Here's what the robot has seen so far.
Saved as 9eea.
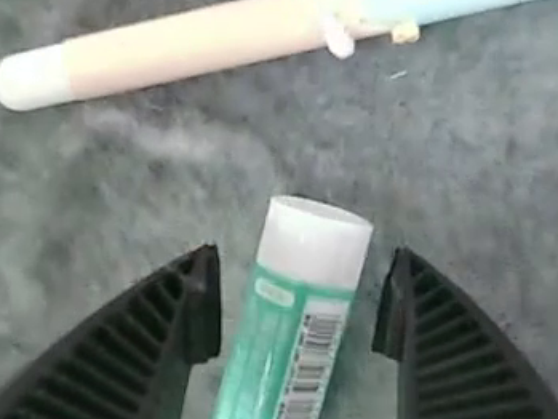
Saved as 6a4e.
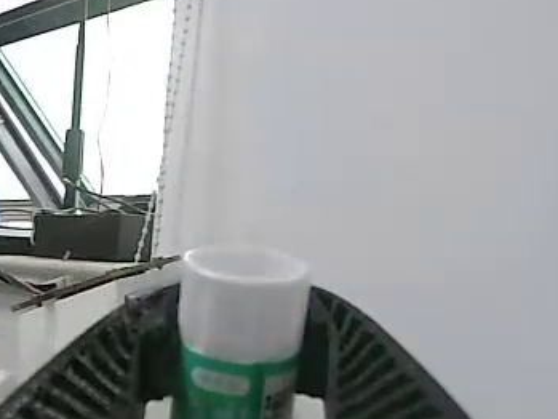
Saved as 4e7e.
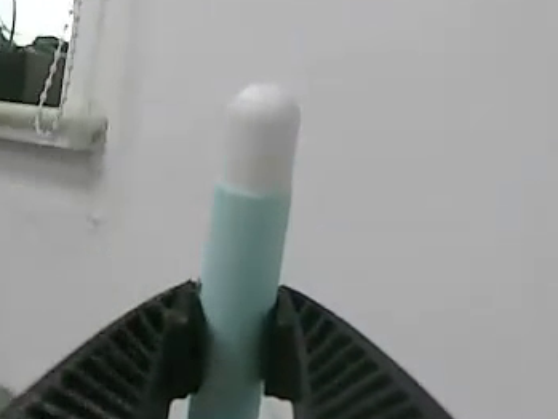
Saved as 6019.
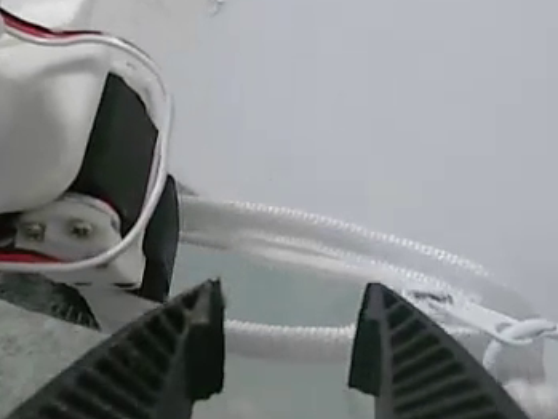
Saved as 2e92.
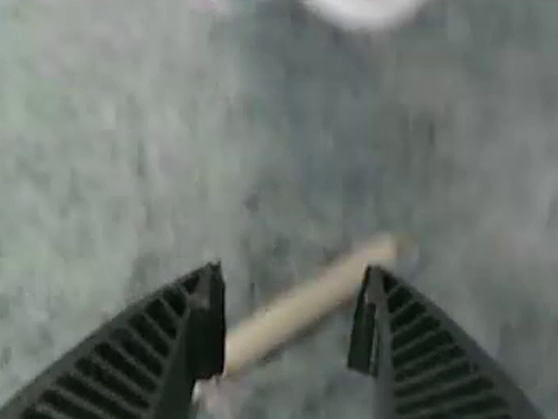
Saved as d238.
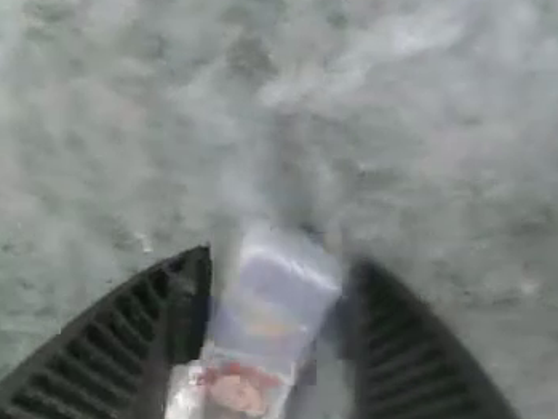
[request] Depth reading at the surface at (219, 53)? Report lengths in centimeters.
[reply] 11.6
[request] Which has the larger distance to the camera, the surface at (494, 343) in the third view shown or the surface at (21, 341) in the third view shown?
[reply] surface at (21, 341) in the third view shown
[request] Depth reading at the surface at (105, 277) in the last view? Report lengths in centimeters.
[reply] 13.0
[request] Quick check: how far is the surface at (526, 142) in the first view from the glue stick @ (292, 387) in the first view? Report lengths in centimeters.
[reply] 6.6
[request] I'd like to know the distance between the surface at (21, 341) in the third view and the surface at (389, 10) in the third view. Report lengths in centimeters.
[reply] 43.7
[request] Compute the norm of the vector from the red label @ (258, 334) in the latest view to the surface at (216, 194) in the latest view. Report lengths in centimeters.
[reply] 2.4
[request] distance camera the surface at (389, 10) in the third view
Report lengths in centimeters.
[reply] 45.0
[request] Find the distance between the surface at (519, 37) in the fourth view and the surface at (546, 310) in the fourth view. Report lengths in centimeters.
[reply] 17.3
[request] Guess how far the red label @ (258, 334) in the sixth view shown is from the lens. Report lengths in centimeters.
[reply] 12.0
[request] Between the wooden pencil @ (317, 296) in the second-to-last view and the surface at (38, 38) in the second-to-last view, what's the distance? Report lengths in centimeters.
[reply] 16.7
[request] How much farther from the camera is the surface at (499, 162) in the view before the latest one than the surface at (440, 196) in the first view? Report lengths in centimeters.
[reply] 8.6
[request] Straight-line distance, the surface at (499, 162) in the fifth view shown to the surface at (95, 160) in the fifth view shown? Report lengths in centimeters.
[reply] 14.6
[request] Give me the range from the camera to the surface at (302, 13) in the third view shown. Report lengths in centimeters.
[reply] 48.8
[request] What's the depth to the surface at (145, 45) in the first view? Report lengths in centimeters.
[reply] 13.7
